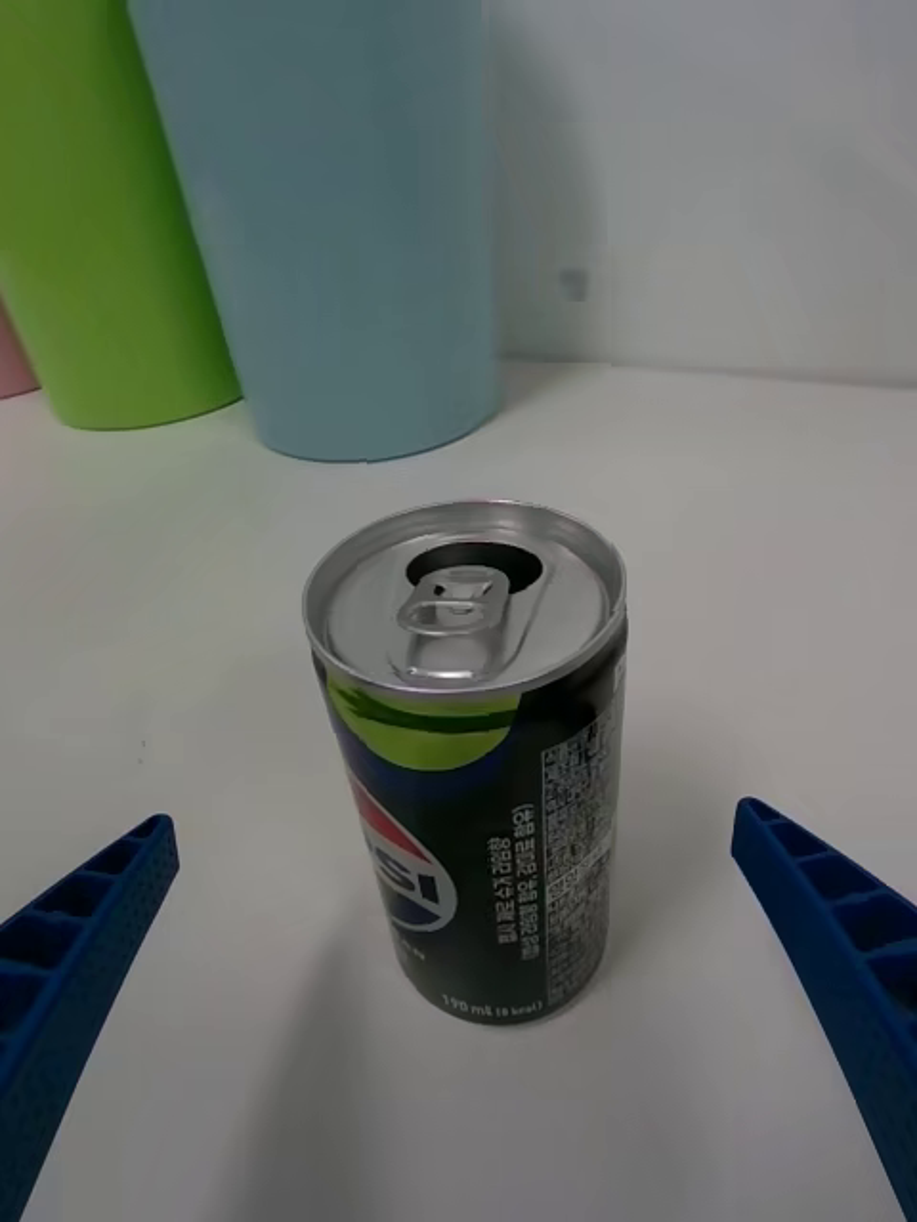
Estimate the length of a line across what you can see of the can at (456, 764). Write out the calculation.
Physical size ≈ 4.6 cm
Opposite edges: (348, 771), (619, 754)
Size in pixels = √((619 - 348)² + (771 - 754)²) = 272 px
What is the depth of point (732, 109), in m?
0.369
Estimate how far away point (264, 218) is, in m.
0.324
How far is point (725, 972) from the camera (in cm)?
16.7
